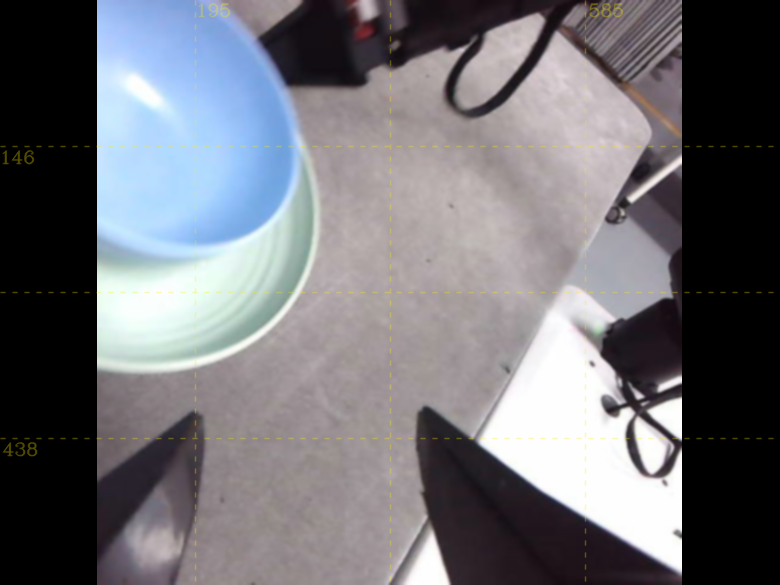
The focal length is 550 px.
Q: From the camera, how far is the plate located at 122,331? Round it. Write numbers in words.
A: twenty-eight centimetres
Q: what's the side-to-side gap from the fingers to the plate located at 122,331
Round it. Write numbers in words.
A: left by ten centimetres
